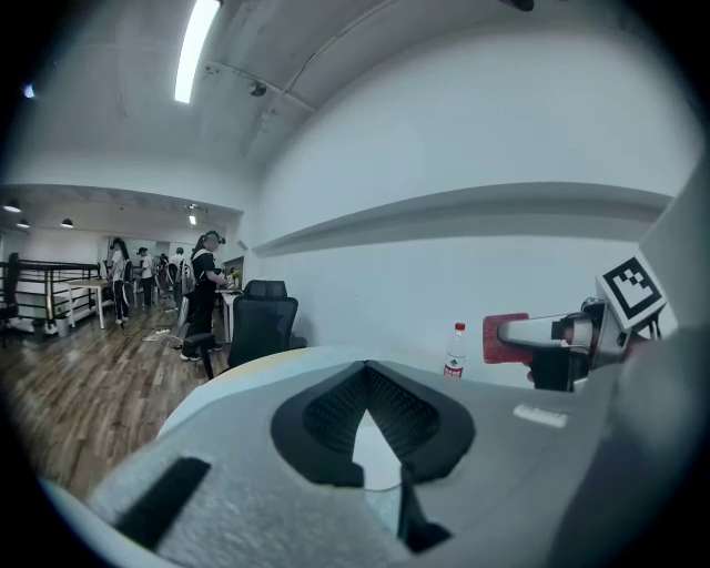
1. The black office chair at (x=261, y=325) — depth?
about 1153 millimetres
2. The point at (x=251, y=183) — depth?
about 2442 millimetres
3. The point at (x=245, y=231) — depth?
about 2519 millimetres
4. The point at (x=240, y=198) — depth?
about 2358 millimetres
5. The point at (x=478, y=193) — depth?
about 551 millimetres
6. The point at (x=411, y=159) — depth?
about 696 millimetres
